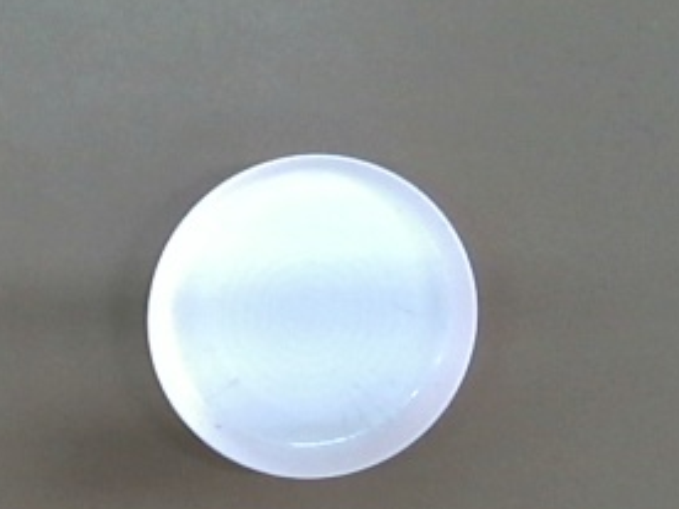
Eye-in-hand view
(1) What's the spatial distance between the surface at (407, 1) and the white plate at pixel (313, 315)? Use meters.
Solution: 0.181
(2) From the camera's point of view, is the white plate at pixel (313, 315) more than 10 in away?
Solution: Yes
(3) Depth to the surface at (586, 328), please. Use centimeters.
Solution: 58.3
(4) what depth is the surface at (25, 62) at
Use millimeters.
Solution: 507
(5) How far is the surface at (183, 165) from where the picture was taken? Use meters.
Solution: 0.530
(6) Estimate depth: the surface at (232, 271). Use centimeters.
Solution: 54.0
